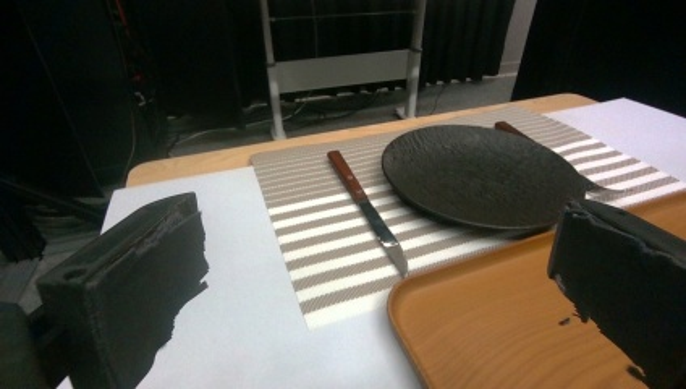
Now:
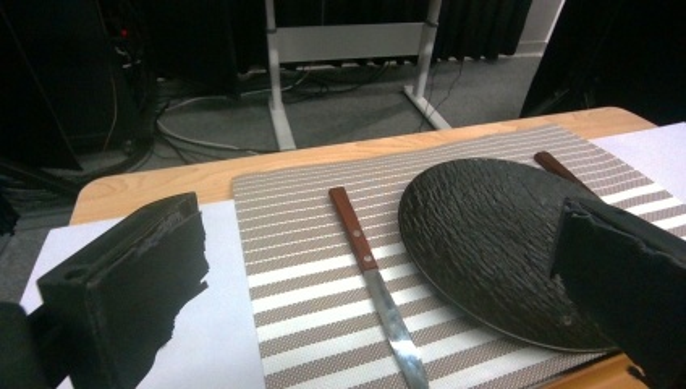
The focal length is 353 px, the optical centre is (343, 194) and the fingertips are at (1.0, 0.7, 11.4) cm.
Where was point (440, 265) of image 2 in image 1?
[418, 190]
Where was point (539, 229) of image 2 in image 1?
[493, 168]
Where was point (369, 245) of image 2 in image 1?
[360, 184]
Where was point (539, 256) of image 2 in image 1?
[493, 184]
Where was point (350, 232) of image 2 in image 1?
[345, 177]
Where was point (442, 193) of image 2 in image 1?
[416, 148]
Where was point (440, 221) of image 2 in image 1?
[415, 165]
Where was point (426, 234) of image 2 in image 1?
[404, 173]
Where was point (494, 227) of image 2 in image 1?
[457, 169]
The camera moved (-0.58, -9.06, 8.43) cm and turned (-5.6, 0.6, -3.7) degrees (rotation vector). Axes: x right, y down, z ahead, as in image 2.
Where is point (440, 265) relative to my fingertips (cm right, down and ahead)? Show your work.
Same point in image 1: (418, 190)
Lens distortion: small
Corrected for the turn = (418, 190) rotated by (5.6, -0.6, 3.7) degrees = (416, 160)
Shift in y = 160 − 265 = -105 px
Pixels from centre = 160 − 194 = -34 px
Depth = (focal length × move down − pixels from centre × move ahead) ÷ shift = (353 × (-9.06) − (-34) × 8.43) ÷ (-105) = (-3198.18 − (-286.62)) ÷ (-105) = -2911.56 ÷ (-105) = 27.7 cm
Right of the camera = (x − centre x) × depth ÷ focal length = (440 − 343) × 27.7 ÷ 353 = 7.6 cm
Down from the camera = (y − centre y) × depth ÷ focal length = (265 − 194) × 27.7 ÷ 353 = 5.6 cm
Offset = (right, down, depth) − fingertips = (7.6, 5.6, 27.7) − (1.0, 0.7, 11.4) = (6.6, 4.9, 16.3) cm
If I closed now, would that point be between the fingertips? no
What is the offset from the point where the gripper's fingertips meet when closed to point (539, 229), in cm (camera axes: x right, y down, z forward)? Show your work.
Same point in image 1: (493, 168)
Lens distortion: small
Corrected for the turn = (493, 168) rotated by (5.6, -0.6, 3.7) degrees = (493, 143)
Shift in y = 143 − 229 = -86 px
Pixels from centre = 143 − 194 = -51 px
Depth = (focal length × move down − pixels from centre × move ahead) ÷ shift = (353 × (-9.06) − (-51) × 8.43) ÷ (-86) = (-3198.18 − (-429.93)) ÷ (-86) = -2768.25 ÷ (-86) = 32.2 cm
Right of the camera ≈ 18.1 cm
Down from the camera ≈ 3.2 cm
Offset = (right, down, depth) − fingertips = (18.1, 3.2, 32.2) − (1.0, 0.7, 11.4) = (17.1, 2.5, 20.8) cm
If I closed now, would that point be between the fingertips? no
